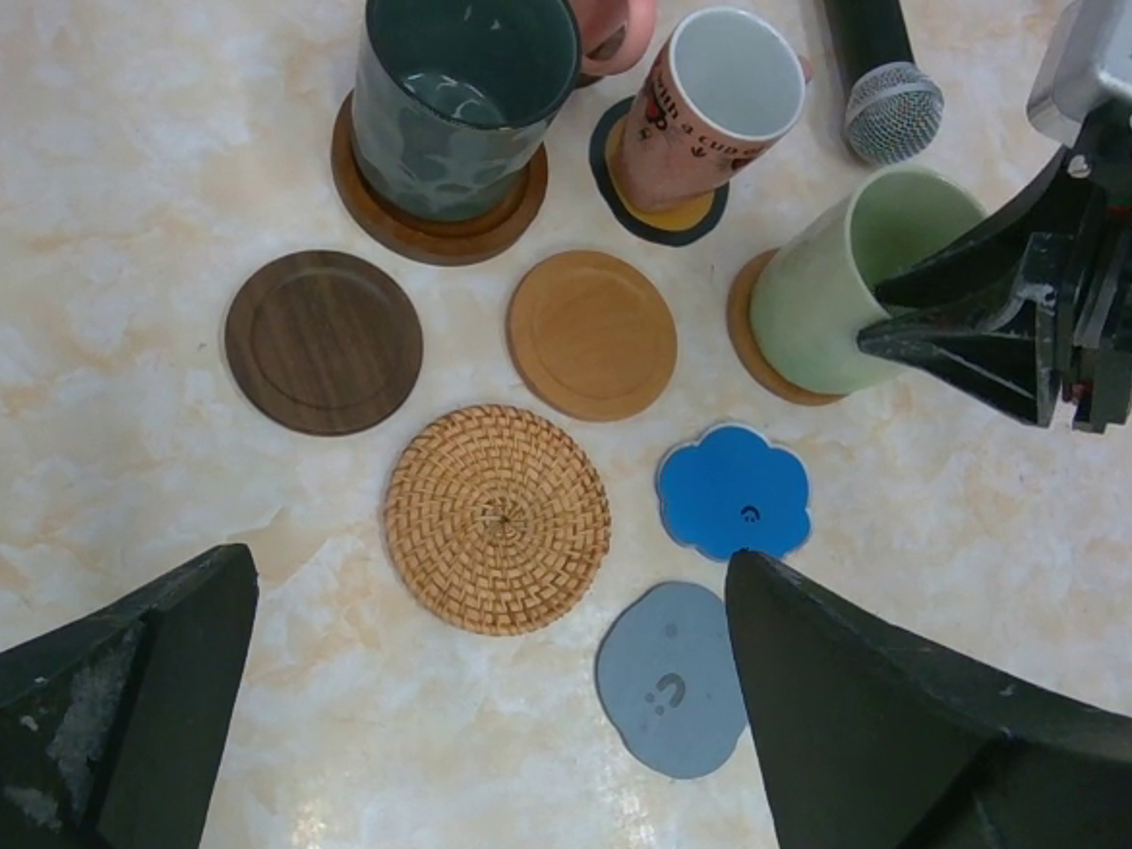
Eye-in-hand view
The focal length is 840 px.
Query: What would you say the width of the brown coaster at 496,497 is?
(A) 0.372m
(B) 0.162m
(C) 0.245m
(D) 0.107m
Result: D
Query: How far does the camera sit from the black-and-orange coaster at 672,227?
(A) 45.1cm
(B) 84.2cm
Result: A
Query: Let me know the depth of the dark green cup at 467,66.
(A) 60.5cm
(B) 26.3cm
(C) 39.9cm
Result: C
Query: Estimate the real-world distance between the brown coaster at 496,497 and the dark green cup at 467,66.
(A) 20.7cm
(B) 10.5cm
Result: A
